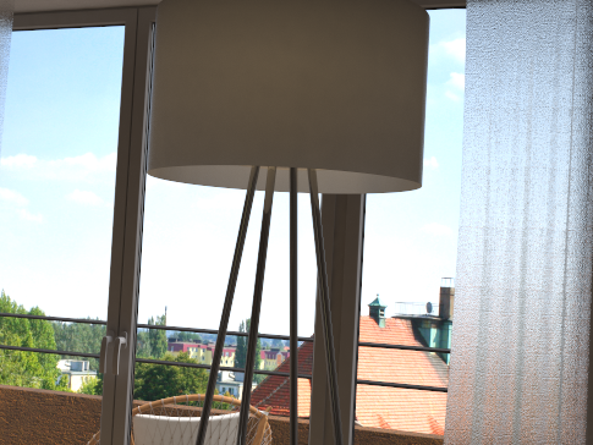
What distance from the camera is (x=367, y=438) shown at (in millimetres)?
3588

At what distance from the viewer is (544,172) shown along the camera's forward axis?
10.4 ft

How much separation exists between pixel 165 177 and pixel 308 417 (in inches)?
74.9

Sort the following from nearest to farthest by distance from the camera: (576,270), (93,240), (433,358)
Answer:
(576,270)
(433,358)
(93,240)

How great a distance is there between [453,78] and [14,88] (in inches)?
66.7

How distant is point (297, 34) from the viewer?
1613 mm

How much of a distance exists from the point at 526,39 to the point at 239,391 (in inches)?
58.9

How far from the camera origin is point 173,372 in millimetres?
3831

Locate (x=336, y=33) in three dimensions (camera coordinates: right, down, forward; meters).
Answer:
(0.06, -0.28, 1.62)

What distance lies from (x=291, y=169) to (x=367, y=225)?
1784 millimetres

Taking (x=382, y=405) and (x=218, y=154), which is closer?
(x=218, y=154)

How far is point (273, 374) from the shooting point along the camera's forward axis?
3.71 m

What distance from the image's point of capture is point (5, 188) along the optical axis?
13.5ft

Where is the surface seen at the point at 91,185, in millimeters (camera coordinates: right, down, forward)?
(-765, -139, 3991)

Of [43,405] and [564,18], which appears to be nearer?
[564,18]

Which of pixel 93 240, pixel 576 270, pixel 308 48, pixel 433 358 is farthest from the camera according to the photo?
pixel 93 240

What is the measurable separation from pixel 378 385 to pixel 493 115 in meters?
0.96

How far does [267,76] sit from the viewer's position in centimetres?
161

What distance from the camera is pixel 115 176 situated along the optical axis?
3.96 metres

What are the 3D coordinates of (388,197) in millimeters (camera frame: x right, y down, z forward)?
(299, -83, 3622)

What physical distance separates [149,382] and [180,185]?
0.72 metres

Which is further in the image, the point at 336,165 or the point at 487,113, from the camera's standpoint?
the point at 487,113

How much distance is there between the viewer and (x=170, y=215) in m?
3.88
